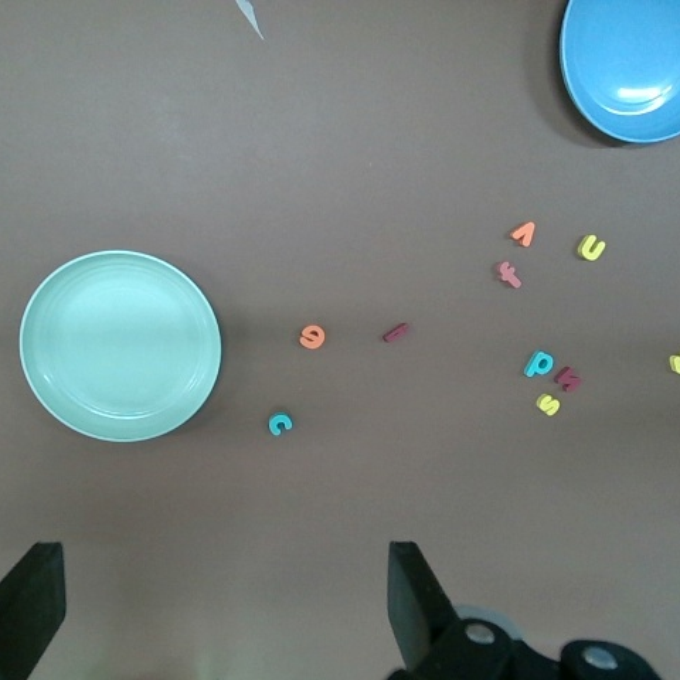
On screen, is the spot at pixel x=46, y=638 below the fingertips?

yes

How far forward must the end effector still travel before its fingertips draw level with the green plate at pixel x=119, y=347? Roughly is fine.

41 centimetres

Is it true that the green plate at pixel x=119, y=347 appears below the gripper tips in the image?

no

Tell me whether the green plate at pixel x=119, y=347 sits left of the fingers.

yes

